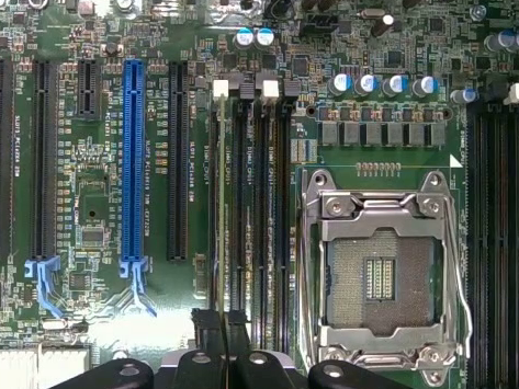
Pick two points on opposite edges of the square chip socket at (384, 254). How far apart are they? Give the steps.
True size ≈ 8.4 cm
Opposite edges: (383, 368), (386, 191)
Size in the image = sqrt((386 - 383)^2 + (368 - 191)^2) = 177 px
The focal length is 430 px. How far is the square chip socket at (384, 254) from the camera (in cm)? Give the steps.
Depth = focal length * true size / size in the image = 430 * 8.4 / 177 = 20.4 cm
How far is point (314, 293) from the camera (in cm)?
20.3
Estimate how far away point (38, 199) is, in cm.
20.0
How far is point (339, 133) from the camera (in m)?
0.20
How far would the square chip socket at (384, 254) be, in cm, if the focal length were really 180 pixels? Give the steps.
Depth = focal length * true size / size in the image = 180 * 8.4 / 177 = 8.5 cm
